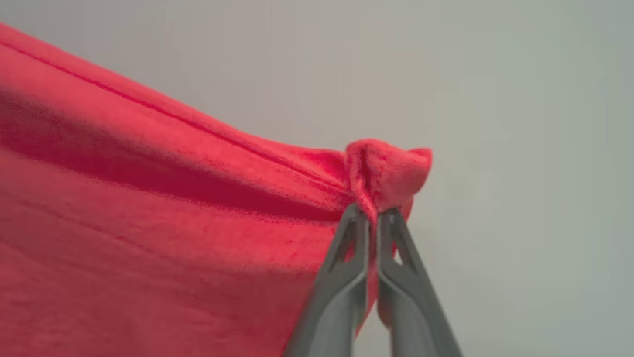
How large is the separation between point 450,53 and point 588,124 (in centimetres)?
7.8

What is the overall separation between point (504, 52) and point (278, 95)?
0.475 feet

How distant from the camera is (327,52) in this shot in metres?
0.204

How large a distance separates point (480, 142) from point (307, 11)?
117 mm

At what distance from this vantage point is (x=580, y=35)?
15.1 cm

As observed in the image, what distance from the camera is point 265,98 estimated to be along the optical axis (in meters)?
0.266

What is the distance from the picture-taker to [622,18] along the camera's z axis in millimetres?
143

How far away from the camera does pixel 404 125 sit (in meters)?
0.194

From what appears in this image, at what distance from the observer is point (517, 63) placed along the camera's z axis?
16.6 cm

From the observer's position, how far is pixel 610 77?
155mm

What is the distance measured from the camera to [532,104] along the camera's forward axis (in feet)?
0.577

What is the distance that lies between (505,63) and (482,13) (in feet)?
0.084

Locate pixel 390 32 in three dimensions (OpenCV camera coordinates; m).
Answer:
(0.035, -0.069, 0.178)

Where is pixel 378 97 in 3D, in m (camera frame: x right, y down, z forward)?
(0.032, -0.042, 0.197)

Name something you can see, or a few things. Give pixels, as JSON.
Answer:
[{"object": "garment", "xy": [98, 252]}]
